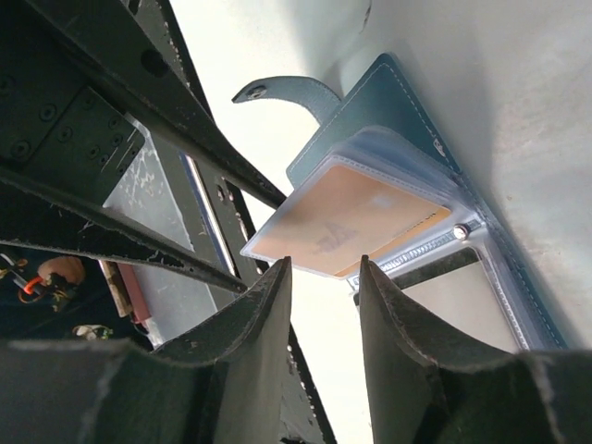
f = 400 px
<question>What distance is there between the spot at pixel (277, 43) and the spot at pixel (320, 382)? (in centimeters) Reply in plain English.</question>
<answer>The distance from the spot at pixel (277, 43) to the spot at pixel (320, 382) is 23.8 centimetres.</answer>
<question>Please report the distance between the lens and the spot at pixel (428, 202). (in centimeters) Reply in plain English.</question>
<answer>The distance between the lens and the spot at pixel (428, 202) is 14.7 centimetres.</answer>
<question>In three-dimensional space, how far apart are the spot at pixel (115, 47) and the spot at pixel (428, 202)? (in centimeters) Reply in plain English.</question>
<answer>The distance from the spot at pixel (115, 47) to the spot at pixel (428, 202) is 11.6 centimetres.</answer>
<question>The spot at pixel (277, 43) — depth? (in centimeters) Reply in plain English.</question>
<answer>The spot at pixel (277, 43) is at a depth of 22.1 centimetres.</answer>
